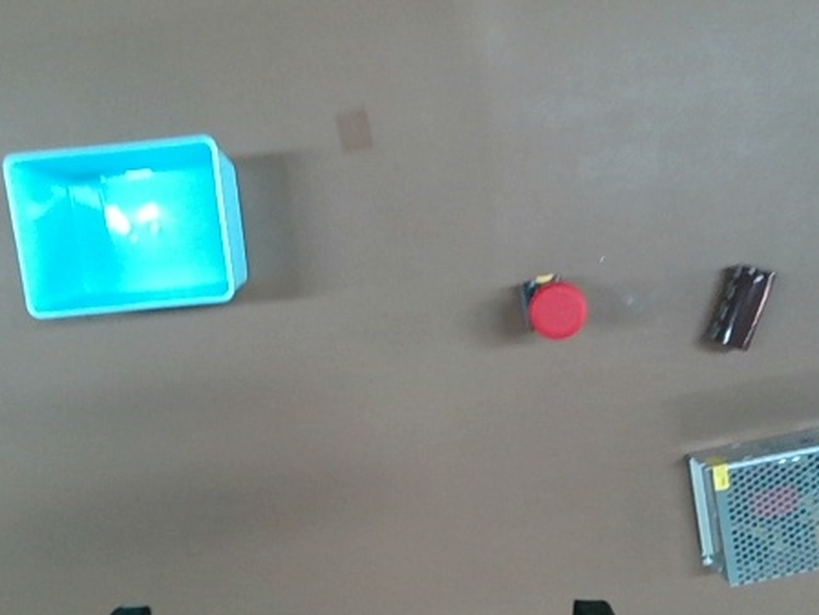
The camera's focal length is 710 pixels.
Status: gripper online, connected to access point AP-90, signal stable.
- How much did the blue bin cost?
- Can't tell from the photo.
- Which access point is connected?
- AP-90
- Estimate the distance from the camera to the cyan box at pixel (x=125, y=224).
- about 54.1cm
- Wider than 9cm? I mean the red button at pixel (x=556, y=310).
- nope
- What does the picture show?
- A bright blue plastic bin, a red push button, a dark cylindrical component and a perforated metal case lie on a brownish surface.
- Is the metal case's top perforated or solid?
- Perforated
